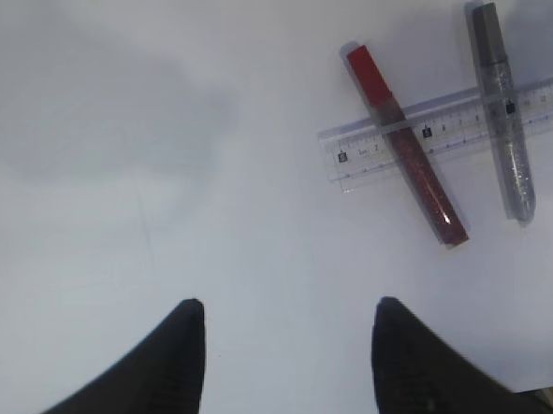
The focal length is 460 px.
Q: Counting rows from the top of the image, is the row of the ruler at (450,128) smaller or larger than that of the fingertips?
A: smaller
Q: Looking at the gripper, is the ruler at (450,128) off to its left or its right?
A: right
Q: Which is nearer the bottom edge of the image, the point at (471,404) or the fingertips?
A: the point at (471,404)
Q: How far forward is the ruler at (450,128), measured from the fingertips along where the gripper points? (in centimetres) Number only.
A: 16.8
